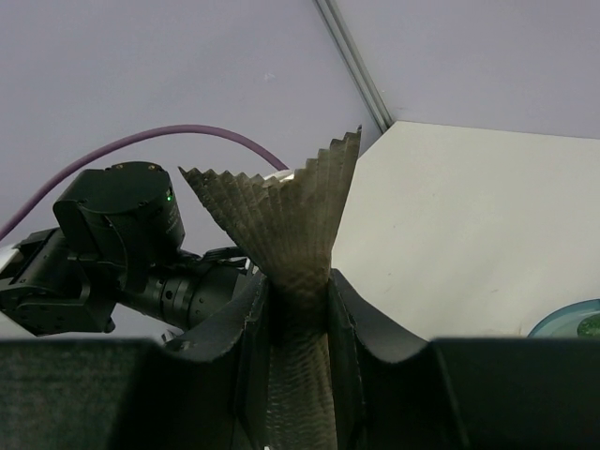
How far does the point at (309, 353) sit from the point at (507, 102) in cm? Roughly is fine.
about 67cm

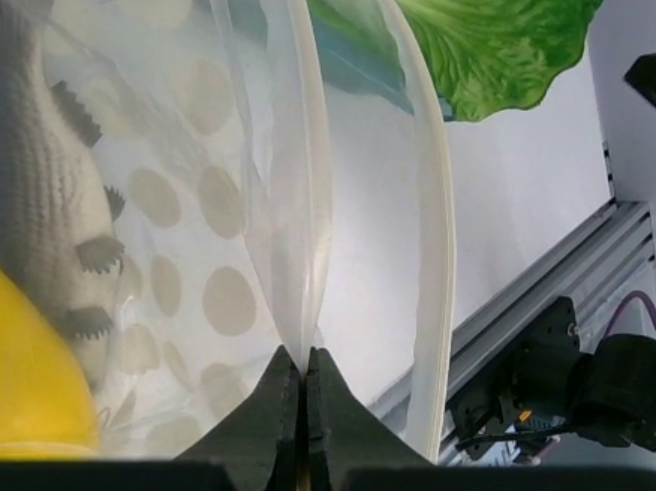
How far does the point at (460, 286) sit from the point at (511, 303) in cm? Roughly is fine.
about 9cm

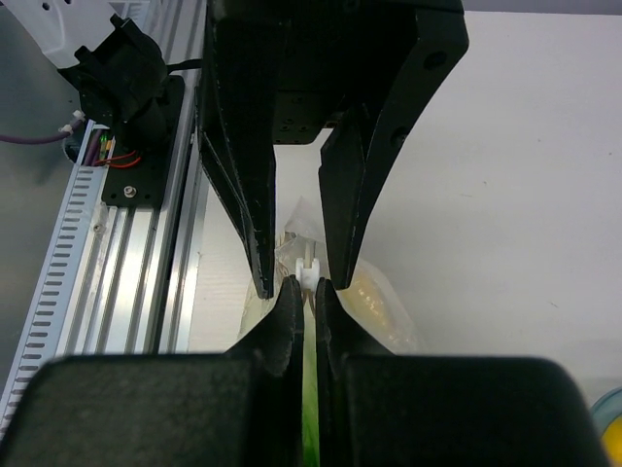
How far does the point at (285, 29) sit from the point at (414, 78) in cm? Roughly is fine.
about 5cm

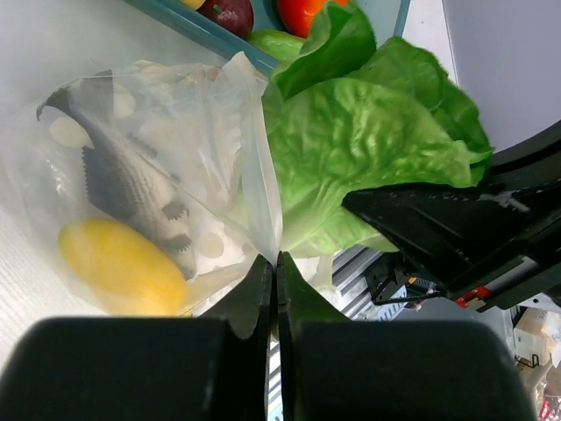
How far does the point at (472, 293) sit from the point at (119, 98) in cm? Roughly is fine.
about 29cm

